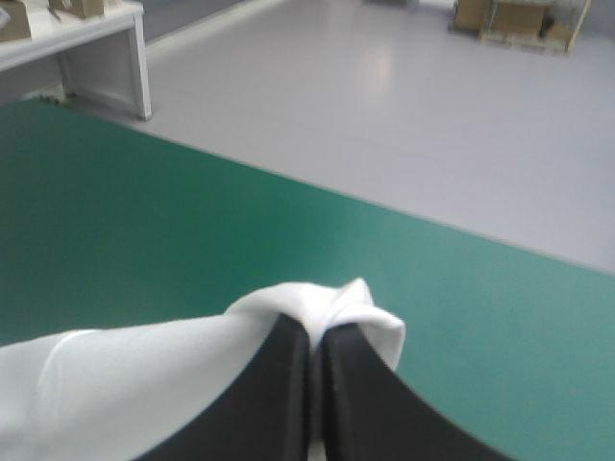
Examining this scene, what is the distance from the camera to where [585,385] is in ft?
1.740

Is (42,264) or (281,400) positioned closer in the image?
(281,400)

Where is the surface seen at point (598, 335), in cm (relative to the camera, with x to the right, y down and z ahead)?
(36.0, 15.8, 59.2)

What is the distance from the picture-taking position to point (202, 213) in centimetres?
72.3

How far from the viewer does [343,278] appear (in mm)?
636

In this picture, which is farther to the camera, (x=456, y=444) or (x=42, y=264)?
(x=42, y=264)

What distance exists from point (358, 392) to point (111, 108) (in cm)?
288.0

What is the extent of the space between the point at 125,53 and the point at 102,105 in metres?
0.393

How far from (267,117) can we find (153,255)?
7.271ft

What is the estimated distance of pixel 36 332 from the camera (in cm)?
52.6

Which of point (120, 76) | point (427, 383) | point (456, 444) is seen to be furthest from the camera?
point (120, 76)

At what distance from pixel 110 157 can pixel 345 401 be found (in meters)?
0.843

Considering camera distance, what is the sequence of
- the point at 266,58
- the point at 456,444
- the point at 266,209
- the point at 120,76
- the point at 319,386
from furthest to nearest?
1. the point at 266,58
2. the point at 120,76
3. the point at 266,209
4. the point at 319,386
5. the point at 456,444

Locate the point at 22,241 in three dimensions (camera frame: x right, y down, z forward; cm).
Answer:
(-38.0, 4.5, 64.2)

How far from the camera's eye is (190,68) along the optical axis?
328.4 centimetres

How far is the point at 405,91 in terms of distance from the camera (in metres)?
3.281

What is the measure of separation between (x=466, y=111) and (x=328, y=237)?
2.655m

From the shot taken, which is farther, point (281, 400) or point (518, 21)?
point (518, 21)

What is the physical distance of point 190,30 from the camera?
397.6cm

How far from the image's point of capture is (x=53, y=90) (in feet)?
8.862

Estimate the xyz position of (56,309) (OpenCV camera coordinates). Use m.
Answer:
(-0.289, 0.118, 0.554)

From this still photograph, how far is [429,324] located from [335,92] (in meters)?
2.741

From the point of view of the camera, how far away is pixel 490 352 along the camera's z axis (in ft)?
1.822
